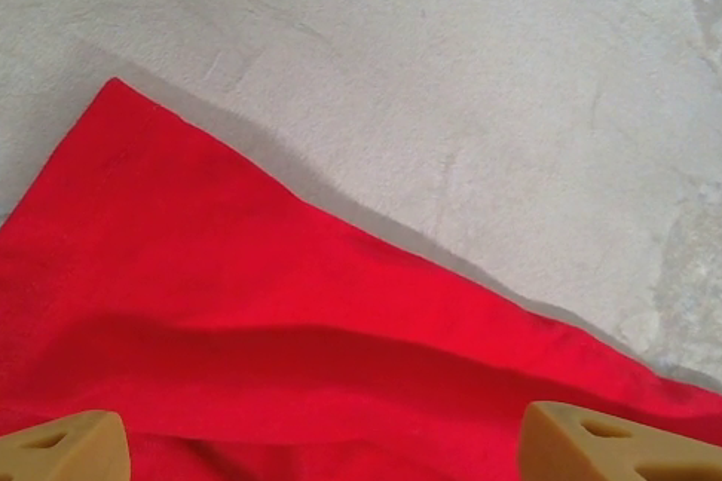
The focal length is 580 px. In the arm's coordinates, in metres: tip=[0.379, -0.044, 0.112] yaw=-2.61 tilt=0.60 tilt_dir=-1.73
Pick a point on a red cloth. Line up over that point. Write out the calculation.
Red cloth: pixel (321, 394)
Spot straight below the gripper: (206, 338)
Error right in the picture ≈ 0.035 m
Error up in the picture ≈ -0.019 m
Picture right, in the arm's axes = (cos(yaw), sin(yaw)) = (cos(-2.61), sin(-2.61)) = (-0.862, -0.507)
Picture up, in the arm's axes = (-sin(yaw), cos(yaw)) = (0.507, -0.862)
Move = error right * picture right + error up * picture up = 0.035 * (-0.862, -0.507) + (-0.019) * (0.507, -0.862) = (-0.040, -0.001) m
Goal = tip + move = (0.379, -0.044) + (-0.040, -0.001) = (0.339, -0.045) m
Distance to move = sqrt((-0.040)^2 + (-0.001)^2) = 0.040 m
Already lined up (within 0.02 m)? 0.040 >= 0.02, so no
